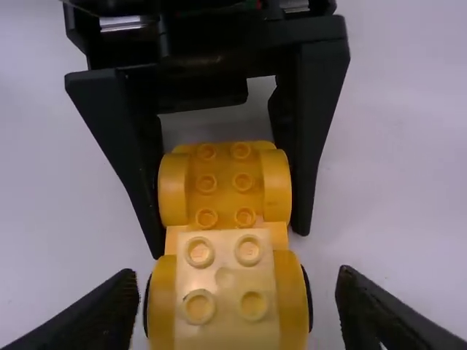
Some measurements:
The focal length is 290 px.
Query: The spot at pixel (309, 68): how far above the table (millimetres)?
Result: ~62 millimeters.
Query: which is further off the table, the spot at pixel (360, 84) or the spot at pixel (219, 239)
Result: The spot at pixel (219, 239).
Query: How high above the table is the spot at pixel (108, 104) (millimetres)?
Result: ~59 millimeters.
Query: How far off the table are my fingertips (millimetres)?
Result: ~36 millimeters.
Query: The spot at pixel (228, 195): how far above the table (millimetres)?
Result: ~25 millimeters.
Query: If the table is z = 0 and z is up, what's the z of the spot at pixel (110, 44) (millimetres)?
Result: ~63 millimeters.
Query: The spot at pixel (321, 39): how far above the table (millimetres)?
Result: ~68 millimeters.
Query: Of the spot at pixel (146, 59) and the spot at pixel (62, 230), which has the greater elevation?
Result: The spot at pixel (146, 59).
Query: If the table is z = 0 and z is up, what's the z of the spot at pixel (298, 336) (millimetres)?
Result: ~30 millimeters.
